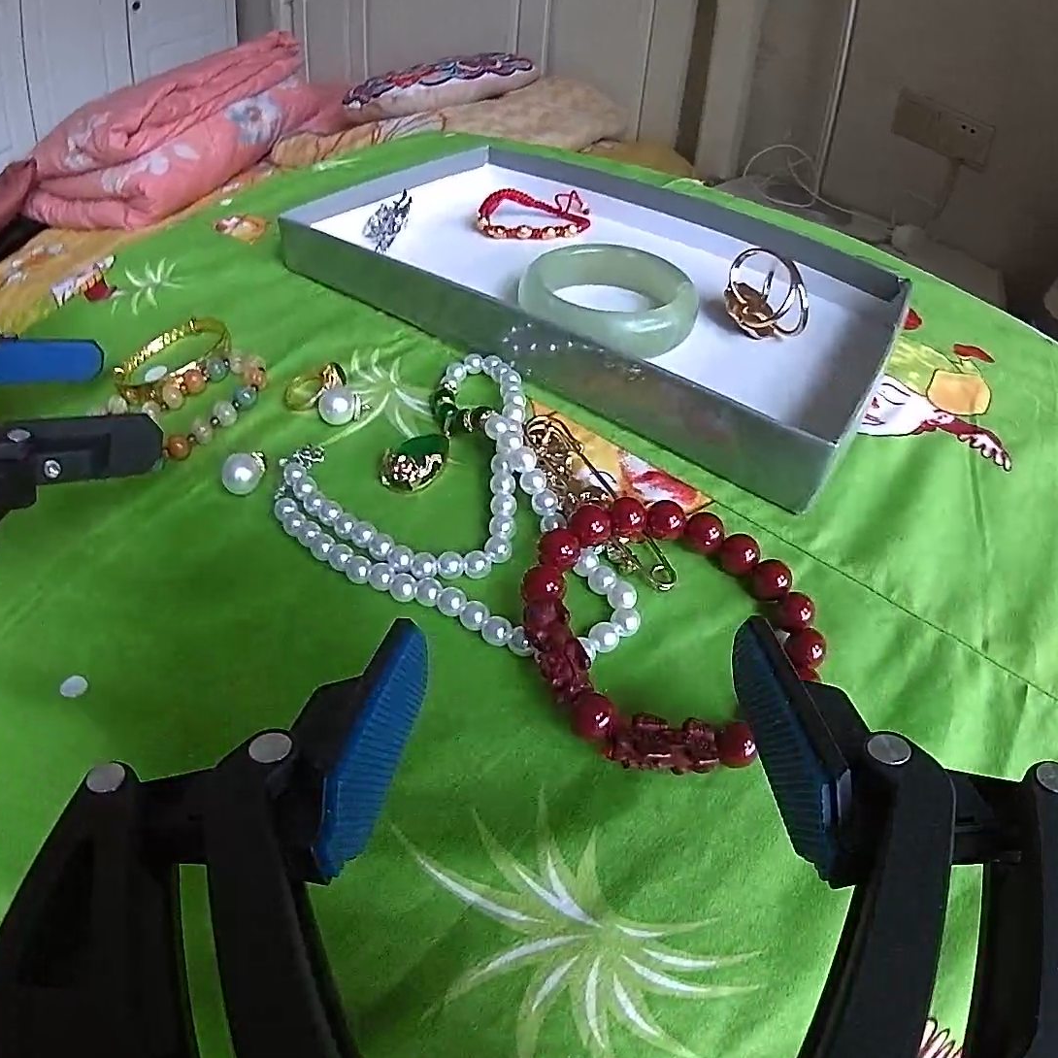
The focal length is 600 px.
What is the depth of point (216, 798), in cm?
6.1
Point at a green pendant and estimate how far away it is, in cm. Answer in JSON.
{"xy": [417, 461], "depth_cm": 18.8}
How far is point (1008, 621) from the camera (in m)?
0.158
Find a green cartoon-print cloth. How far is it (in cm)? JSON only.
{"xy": [1032, 576], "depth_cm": 17.3}
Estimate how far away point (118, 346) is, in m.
0.239
